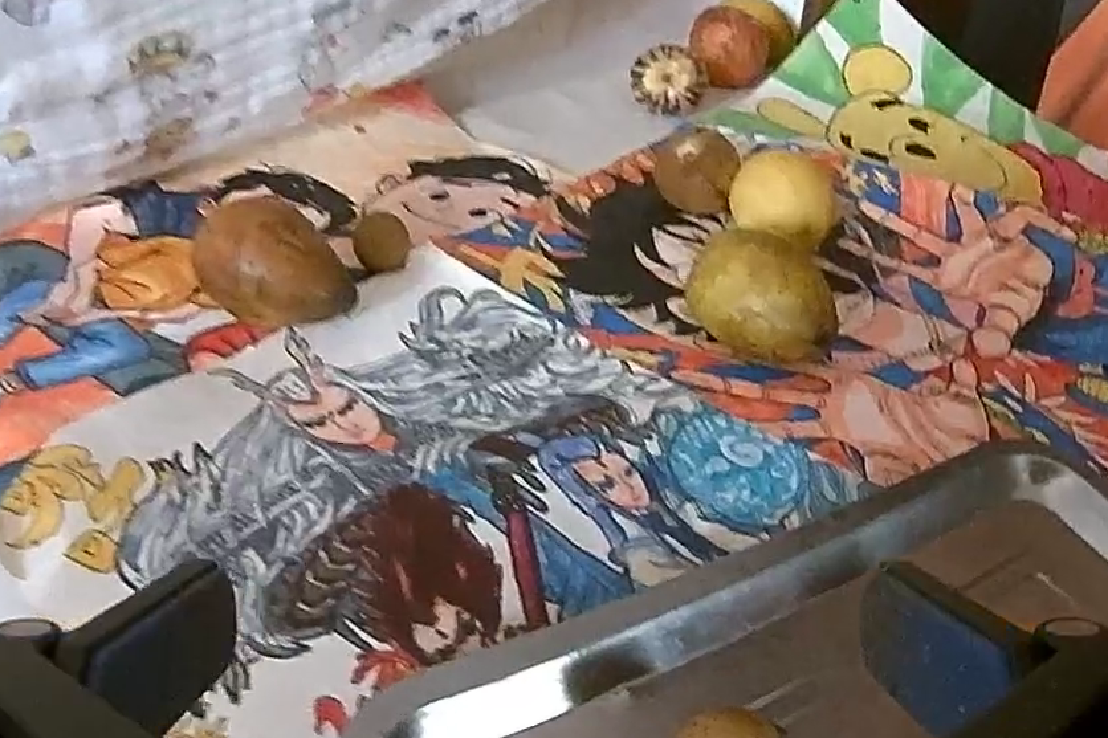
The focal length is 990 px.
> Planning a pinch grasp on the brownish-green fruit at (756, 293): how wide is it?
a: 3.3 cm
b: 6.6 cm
b
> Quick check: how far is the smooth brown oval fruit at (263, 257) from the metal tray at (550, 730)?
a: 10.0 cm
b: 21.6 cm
b
